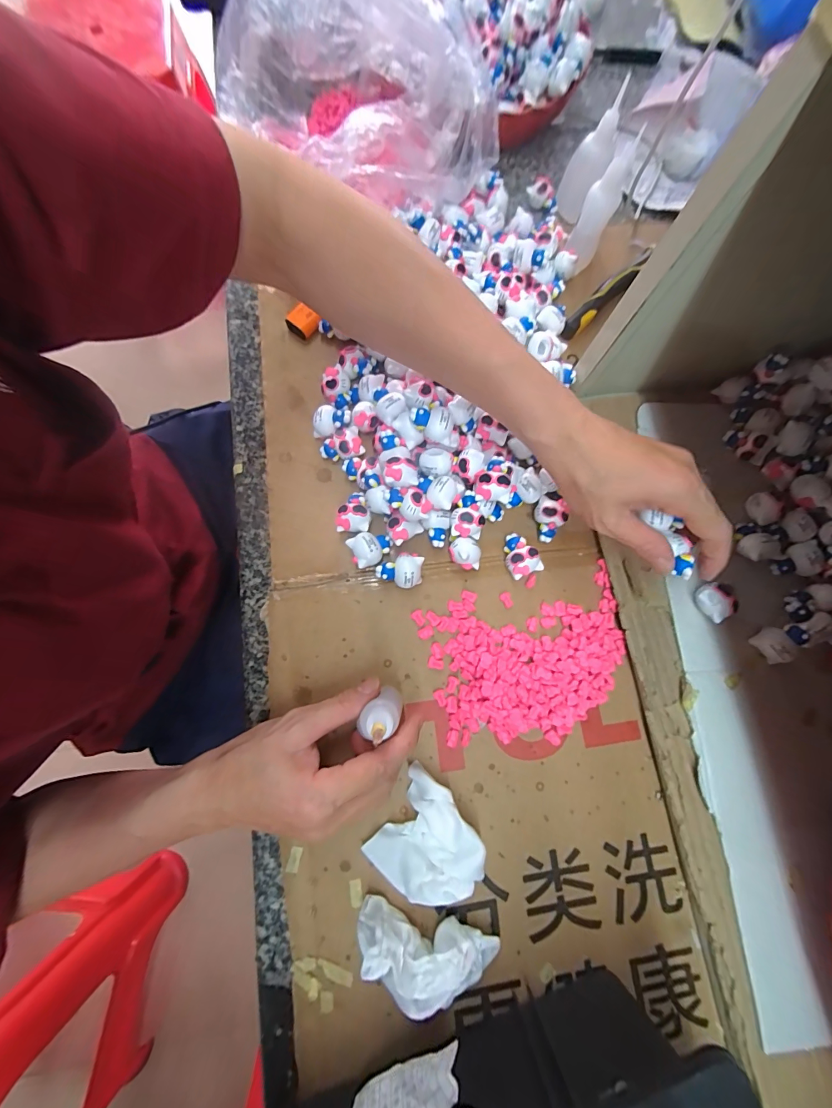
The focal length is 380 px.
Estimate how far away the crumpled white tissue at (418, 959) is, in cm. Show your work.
Edge pixels: (358, 913), (484, 973)
Actual size: about 8.5 cm
Size in pixels = sqrt((484 - 358)^2 + (973 - 913)^2) = 140 px
Depth = focal length * actual size / size in pixels = 380 * 8.5 / 140 = 23.1 cm
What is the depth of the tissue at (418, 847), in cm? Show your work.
Edge pixels: (413, 762), (446, 907)
Actual size: about 10.0 cm
Size in pixels = sqrt((446 - 413)^2 + (907 - 762)^2) = 149 px
Depth = focal length * actual size / size in pixels = 380 * 10.0 / 149 = 25.5 cm
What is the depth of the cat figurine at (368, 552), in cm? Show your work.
Edge pixels: (345, 543), (391, 543)
Actual size: about 3.6 cm
Size in pixels = 391 - 345 = 46 px
Depth = focal length * actual size / size in pixels = 380 * 3.6 / 46 = 29.7 cm
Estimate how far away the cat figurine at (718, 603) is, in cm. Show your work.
Edge pixels: (694, 603), (737, 603)
Actual size: about 3.2 cm
Size in pixels = 737 - 694 = 43 px
Depth = focal length * actual size / size in pixels = 380 * 3.2 / 43 = 28.3 cm
